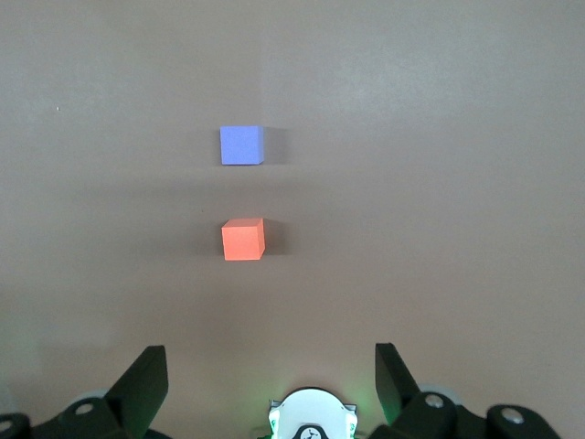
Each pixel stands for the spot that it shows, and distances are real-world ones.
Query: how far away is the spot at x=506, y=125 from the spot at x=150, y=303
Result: ~29.2 inches
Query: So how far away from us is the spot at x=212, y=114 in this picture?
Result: Maybe 24.2 inches.
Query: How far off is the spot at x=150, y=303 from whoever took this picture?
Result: 28.6 inches from the camera.
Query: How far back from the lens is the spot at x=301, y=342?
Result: It's roughly 28.4 inches from the lens.
